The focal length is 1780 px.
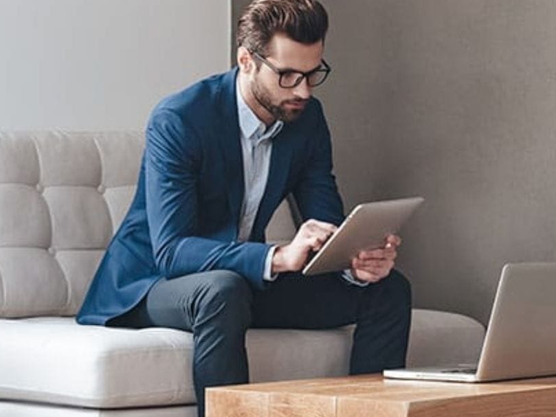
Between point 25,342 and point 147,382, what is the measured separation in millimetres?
286

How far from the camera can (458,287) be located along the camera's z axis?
14.7 ft

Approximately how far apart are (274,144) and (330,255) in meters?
0.46

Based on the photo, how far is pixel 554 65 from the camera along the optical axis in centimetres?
428

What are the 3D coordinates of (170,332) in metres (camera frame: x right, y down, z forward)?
(-0.22, 0.26, 3.66)

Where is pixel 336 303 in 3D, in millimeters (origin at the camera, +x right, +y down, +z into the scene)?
(128, 208, 3900)

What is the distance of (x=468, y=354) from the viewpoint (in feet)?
14.0

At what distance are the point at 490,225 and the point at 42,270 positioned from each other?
1109mm

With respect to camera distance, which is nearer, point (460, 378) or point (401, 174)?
point (460, 378)

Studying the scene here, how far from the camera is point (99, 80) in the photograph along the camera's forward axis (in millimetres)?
4728

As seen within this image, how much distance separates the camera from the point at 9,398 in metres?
3.74

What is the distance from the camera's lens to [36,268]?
13.6ft

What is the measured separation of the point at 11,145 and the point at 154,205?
0.55 meters

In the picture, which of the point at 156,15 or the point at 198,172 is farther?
the point at 156,15

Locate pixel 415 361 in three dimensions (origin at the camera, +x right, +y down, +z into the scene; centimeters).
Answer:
(32, 35, 411)

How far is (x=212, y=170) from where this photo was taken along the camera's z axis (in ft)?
12.7

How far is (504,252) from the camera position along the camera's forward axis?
14.4ft

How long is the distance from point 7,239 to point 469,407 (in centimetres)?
136

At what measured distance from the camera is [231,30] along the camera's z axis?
5050mm

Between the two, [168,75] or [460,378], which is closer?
[460,378]

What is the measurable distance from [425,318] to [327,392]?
3.21 feet
